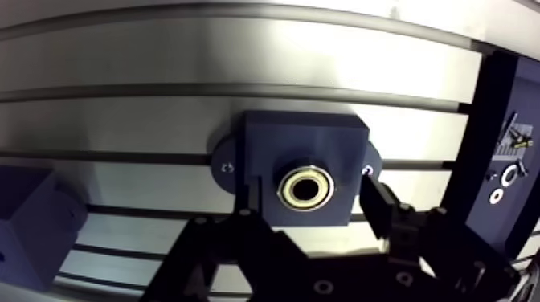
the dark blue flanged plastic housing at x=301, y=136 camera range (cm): 17.8
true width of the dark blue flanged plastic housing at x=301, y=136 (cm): 9.7
